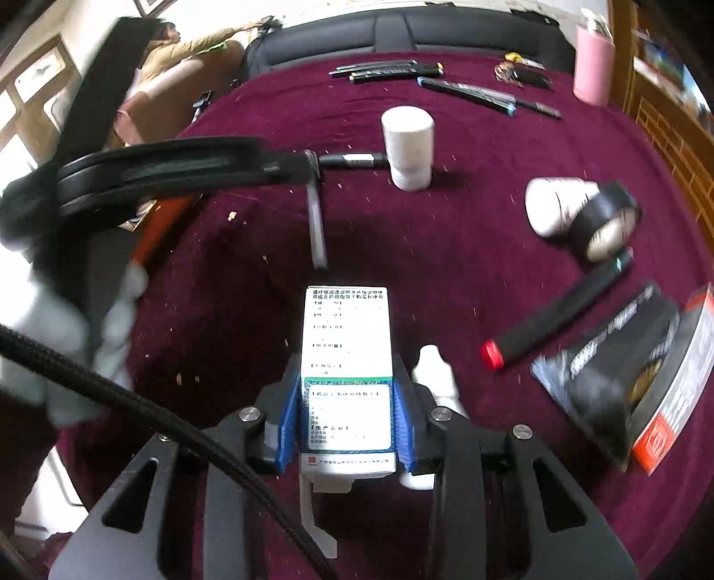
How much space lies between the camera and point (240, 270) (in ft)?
0.672

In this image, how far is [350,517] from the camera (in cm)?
10.6

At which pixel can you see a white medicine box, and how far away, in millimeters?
[347, 357], 104 millimeters

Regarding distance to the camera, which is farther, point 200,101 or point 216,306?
point 200,101

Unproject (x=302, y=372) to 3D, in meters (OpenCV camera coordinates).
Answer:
(-0.016, 0.030, 0.102)

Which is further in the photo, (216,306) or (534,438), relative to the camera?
(216,306)

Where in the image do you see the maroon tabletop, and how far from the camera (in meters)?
(446, 250), 0.171 meters

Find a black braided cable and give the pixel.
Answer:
[188, 428]

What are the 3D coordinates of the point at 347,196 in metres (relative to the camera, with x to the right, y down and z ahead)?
(0.003, -0.080, 0.217)

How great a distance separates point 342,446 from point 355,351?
1.45 inches

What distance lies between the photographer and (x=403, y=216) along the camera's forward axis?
19.3 cm

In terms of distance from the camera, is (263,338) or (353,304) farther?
(263,338)

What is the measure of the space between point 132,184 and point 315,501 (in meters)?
0.169

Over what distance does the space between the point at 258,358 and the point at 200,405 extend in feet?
0.180

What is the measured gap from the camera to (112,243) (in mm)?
85

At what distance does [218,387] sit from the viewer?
0.160 metres

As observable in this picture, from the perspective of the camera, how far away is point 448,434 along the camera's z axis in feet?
0.226

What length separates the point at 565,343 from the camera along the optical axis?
4.76 inches

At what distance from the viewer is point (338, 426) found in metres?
0.091

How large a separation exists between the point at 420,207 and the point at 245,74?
1.747 meters
